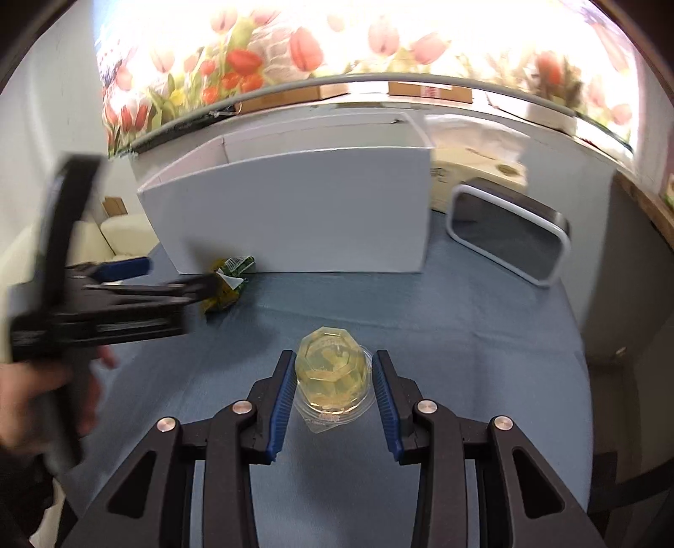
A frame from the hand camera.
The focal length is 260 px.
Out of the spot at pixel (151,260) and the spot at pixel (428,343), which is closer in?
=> The spot at pixel (428,343).
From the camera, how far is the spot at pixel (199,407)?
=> Roughly 16.4 centimetres.
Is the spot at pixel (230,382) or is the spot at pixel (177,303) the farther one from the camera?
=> The spot at pixel (230,382).
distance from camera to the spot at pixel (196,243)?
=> Roughly 24.1 centimetres.
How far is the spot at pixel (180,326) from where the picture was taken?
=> Roughly 13.2 centimetres.
